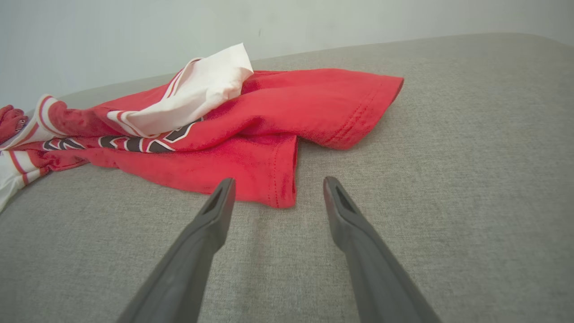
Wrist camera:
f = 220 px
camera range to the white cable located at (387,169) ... not in the image
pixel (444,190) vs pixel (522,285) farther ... pixel (444,190)
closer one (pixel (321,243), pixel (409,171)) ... pixel (321,243)
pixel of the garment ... (268,116)
